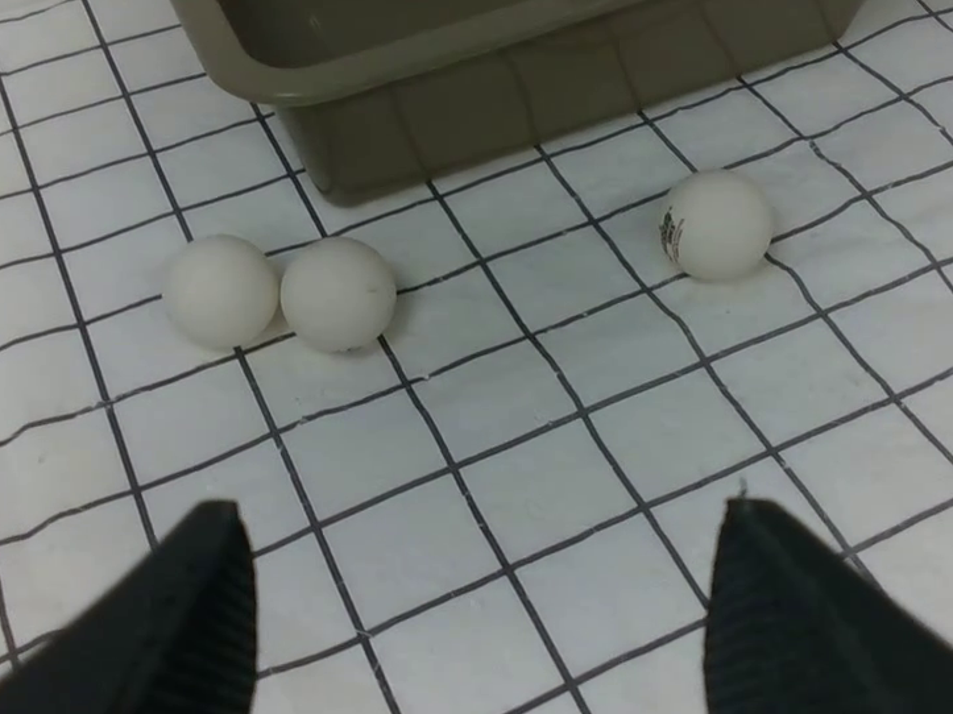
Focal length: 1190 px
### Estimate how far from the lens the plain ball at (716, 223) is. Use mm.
roughly 420 mm

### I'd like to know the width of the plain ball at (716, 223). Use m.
roughly 0.039 m

